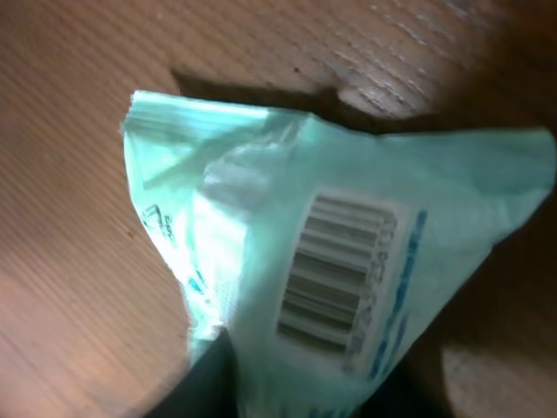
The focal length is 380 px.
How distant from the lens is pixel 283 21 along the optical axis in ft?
0.245

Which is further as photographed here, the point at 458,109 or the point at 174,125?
the point at 174,125

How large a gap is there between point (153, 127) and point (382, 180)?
0.193 feet

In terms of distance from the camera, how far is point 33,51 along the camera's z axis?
0.371 ft

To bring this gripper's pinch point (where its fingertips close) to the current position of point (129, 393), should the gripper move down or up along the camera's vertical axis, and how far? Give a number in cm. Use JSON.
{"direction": "down", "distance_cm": 5.0}

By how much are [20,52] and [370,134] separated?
109mm

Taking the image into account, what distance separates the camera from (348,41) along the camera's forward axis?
0.070m

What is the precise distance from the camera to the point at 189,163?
0.090 metres

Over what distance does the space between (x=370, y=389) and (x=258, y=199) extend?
0.040 m

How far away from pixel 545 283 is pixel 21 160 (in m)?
0.163

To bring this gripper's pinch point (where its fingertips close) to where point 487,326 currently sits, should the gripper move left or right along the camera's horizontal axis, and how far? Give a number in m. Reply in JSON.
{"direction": "right", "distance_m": 0.042}

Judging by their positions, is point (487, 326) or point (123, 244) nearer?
point (487, 326)

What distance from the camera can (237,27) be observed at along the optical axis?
80mm

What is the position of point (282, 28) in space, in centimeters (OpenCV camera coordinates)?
(0.1, -3.6, 7.5)

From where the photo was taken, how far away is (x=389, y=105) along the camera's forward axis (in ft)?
0.233

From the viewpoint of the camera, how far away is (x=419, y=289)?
6.6cm

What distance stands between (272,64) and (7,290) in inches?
7.42

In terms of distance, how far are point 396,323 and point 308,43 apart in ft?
0.182

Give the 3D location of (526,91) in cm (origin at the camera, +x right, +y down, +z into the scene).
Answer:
(4.1, -1.9, 6.0)

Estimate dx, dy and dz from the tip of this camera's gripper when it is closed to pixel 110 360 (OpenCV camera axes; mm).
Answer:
(-77, 33, 74)

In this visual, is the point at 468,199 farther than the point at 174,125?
No

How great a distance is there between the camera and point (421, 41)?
2.53 inches

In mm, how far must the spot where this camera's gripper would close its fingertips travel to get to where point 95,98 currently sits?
86

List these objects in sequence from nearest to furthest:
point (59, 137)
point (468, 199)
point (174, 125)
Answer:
point (468, 199) → point (174, 125) → point (59, 137)

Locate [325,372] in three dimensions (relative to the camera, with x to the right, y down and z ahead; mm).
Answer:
(8, 29, 66)

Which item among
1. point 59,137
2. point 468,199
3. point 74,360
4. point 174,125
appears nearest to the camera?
point 468,199

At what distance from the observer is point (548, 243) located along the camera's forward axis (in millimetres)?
67
